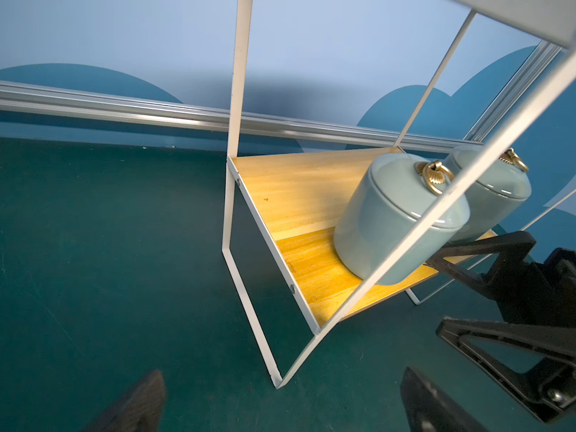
To bring the fingertips to the end grey-blue canister at 392,197, the gripper must move 72 mm to the right, 36 mm up and 88 mm forward.
